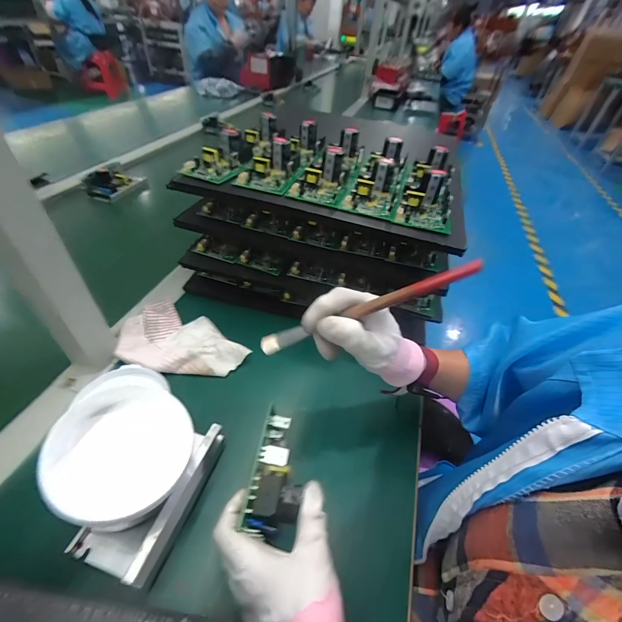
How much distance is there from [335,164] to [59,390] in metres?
0.455

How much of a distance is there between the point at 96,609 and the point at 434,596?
27.6 centimetres

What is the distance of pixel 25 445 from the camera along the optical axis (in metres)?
0.339

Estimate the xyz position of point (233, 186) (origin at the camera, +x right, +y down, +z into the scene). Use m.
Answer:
(-0.106, -0.170, 0.427)

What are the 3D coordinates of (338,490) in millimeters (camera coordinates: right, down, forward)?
(30, 197, 343)

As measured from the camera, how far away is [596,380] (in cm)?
21.4

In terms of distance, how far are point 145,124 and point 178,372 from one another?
173.2cm

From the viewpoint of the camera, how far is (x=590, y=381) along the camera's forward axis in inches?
8.58

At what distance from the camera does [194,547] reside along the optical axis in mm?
304

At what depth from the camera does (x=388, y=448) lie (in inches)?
14.44

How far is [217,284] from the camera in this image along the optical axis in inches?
20.74

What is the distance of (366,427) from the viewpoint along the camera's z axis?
381 mm

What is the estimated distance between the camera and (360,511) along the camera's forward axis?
0.332 m

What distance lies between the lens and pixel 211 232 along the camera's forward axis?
1.498 feet

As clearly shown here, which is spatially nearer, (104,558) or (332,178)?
(104,558)

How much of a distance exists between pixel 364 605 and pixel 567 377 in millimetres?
262

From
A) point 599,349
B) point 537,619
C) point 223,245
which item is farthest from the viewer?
point 223,245

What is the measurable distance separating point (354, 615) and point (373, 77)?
207.6 centimetres

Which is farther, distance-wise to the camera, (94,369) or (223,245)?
(223,245)

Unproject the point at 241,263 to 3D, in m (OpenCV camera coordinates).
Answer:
(-0.109, -0.073, 0.486)

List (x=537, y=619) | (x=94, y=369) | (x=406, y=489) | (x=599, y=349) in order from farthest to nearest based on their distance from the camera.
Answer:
(x=94, y=369)
(x=406, y=489)
(x=599, y=349)
(x=537, y=619)

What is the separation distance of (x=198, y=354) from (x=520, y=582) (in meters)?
0.370
